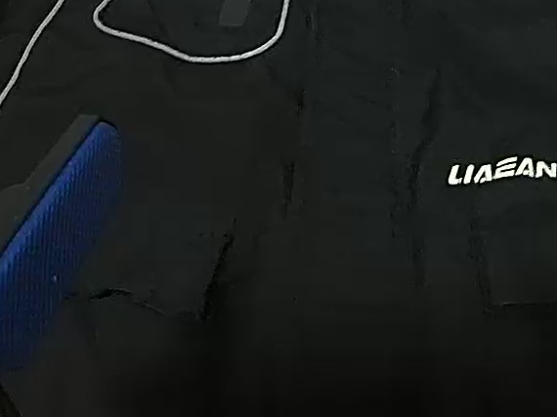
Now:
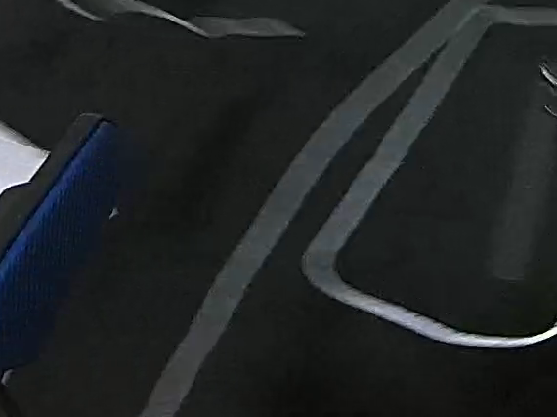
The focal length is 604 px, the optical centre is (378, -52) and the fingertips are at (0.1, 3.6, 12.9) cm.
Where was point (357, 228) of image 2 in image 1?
out of view
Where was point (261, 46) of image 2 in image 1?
out of view
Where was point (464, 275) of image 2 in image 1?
[198, 19]
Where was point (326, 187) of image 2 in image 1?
out of view
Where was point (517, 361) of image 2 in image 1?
[237, 76]
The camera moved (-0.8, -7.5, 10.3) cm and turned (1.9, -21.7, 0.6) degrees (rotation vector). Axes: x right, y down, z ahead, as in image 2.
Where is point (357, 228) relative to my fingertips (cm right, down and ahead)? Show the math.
Match in image 1: out of view, so can't triangulate
Depth by eye ≈ 21.8 cm
Right of the camera ≈ -0.8 cm
Down from the camera ≈ 10.9 cm
Offset = (right, down, depth) − fingertips = (-0.8, 10.9, 21.8) − (0.1, 3.6, 12.9) = (-0.9, 7.3, 8.9) cm
Would the fingertips close on that exact spot? no
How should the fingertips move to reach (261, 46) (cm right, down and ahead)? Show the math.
Match in image 1: out of view, so can't triangulate
Depth by eye ≈ 31.2 cm
Right of the camera ≈ -6.2 cm
Down from the camera ≈ 5.2 cm
Offset = (right, down, depth) − fingertips = (-6.2, 5.2, 31.2) − (0.1, 3.6, 12.9) = (-6.3, 1.6, 18.3) cm
Would the fingertips close on that exact spot? no
